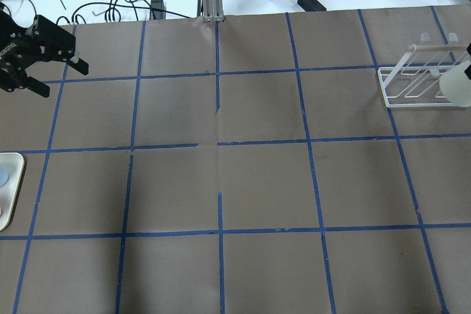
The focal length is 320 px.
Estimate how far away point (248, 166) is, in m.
0.853
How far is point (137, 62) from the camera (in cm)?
101.8
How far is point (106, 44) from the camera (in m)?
1.055
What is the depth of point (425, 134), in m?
0.863
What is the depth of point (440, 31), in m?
0.994
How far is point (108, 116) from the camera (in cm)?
94.1
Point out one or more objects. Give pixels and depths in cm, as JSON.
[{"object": "black power adapter", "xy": [306, 0], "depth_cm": 116.3}]
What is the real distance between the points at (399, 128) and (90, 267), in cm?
87.9
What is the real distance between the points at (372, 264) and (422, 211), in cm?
18.5
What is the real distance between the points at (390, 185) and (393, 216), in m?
0.079
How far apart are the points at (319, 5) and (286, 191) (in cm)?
73.5
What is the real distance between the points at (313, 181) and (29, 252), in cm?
73.6
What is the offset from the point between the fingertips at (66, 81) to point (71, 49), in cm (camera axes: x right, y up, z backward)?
3.9, 3.0, 7.4
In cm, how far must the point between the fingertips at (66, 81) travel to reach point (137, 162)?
37.9
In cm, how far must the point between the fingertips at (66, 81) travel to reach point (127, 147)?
38.6
